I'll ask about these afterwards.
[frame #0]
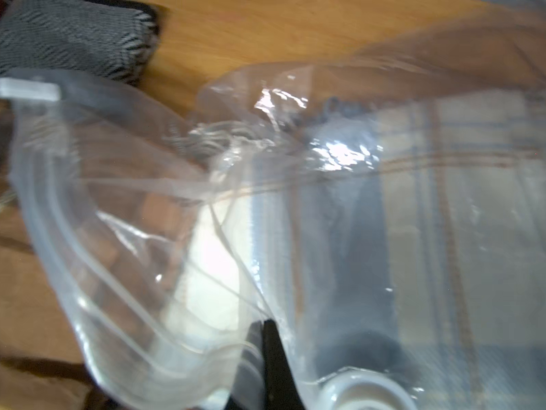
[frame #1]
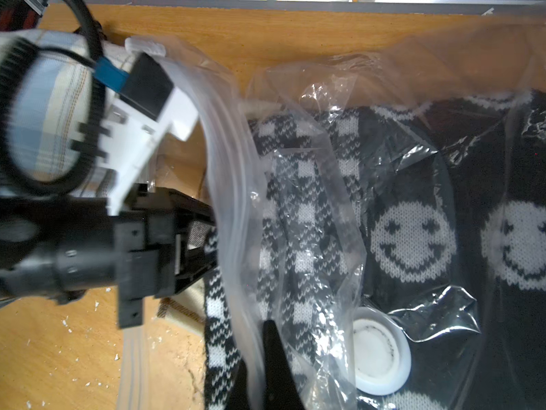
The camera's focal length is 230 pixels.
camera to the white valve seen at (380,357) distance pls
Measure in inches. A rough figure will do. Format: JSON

{"value_in": 8}

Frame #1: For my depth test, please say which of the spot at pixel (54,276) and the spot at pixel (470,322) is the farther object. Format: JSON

{"value": "spot at pixel (470,322)"}

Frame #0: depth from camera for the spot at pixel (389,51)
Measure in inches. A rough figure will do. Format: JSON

{"value_in": 12}

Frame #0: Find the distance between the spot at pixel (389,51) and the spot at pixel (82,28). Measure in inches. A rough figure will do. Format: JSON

{"value_in": 16}

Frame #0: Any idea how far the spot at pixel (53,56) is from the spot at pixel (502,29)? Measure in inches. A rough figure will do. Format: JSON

{"value_in": 22}

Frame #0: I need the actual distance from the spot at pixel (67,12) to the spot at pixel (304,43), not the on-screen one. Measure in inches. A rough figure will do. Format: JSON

{"value_in": 13}

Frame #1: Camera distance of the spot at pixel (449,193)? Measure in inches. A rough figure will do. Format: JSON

{"value_in": 8}

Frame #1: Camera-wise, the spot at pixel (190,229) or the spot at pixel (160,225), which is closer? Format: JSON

{"value": "spot at pixel (160,225)"}

